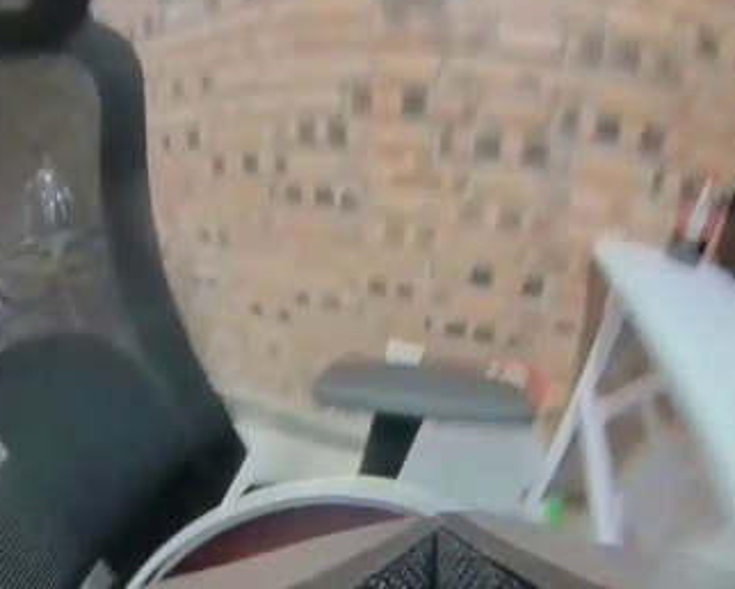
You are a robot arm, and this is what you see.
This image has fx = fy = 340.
please estimate depth for point 562,186
No need to be exact.
52 centimetres
what depth is point 727,475 at
No need to be exact.
11 centimetres
Camera distance of point 151,101? No need to be exact.
78 centimetres
Verify: point 211,478 has smaller depth from the camera than point 432,316. Write 1 for yes and 0 for no.
1
Camera distance of point 288,316? No need to be exact.
86 centimetres
Determine whether point 202,81 is positioned at a distance of less than 200 centimetres from the camera. Write 1 for yes and 0 for no.
1
